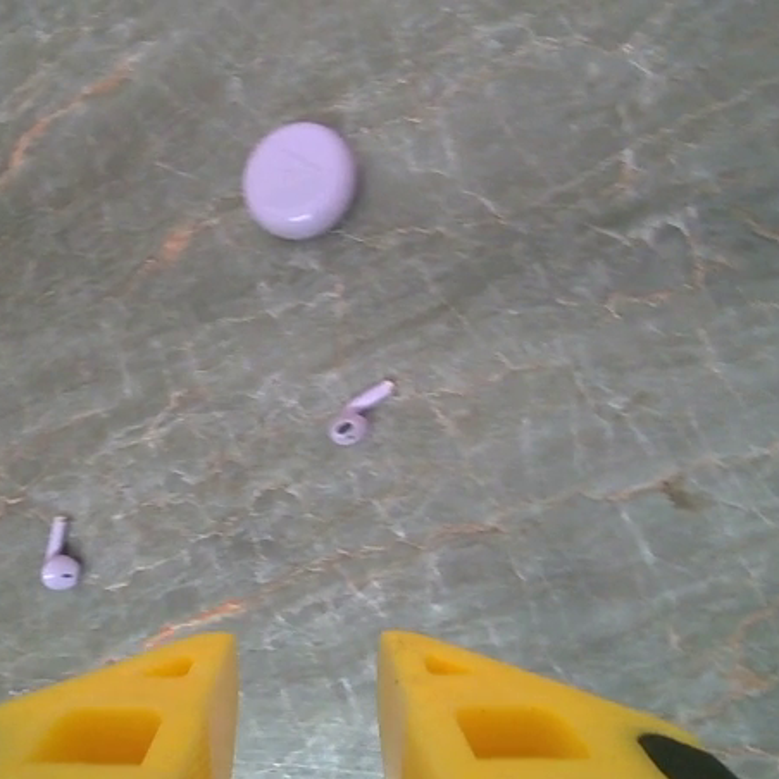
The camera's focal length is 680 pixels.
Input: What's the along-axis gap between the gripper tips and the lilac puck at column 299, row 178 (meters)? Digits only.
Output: 0.224
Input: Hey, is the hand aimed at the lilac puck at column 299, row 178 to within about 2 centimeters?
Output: No.
